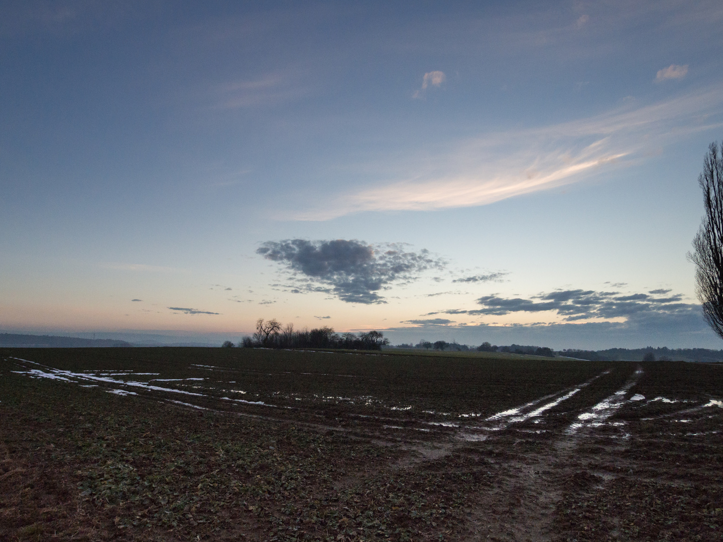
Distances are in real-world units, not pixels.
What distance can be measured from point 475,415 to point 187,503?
12261 millimetres

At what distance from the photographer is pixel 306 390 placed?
24.1 metres

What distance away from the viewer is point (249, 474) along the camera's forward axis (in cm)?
908

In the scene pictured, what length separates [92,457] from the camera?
9.85 m

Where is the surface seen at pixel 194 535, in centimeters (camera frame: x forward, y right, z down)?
(622, -266, 425)

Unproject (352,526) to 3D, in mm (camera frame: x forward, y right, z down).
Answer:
(6600, -141, 4411)

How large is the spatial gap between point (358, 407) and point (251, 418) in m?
4.98

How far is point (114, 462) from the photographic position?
9475 mm

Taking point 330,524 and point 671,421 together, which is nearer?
point 330,524

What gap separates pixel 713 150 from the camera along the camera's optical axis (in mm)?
45783

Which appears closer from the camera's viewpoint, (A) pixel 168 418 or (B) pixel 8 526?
(B) pixel 8 526

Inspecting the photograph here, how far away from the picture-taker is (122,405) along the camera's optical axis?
1824 cm

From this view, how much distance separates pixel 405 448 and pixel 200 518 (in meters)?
6.32

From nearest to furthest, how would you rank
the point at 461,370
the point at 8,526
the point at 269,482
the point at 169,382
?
the point at 8,526 < the point at 269,482 < the point at 169,382 < the point at 461,370

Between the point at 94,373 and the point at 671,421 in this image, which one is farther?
the point at 94,373

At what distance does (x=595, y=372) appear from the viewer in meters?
39.3

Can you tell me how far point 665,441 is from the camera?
11459 millimetres

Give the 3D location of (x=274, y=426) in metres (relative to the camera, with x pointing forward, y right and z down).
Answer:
(14.37, -3.21, 5.82)

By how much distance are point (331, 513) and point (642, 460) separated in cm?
837

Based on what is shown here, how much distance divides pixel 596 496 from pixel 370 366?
136 feet

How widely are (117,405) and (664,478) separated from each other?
20.7 m

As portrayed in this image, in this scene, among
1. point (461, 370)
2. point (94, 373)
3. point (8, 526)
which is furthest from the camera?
point (461, 370)

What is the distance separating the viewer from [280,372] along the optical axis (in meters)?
37.8
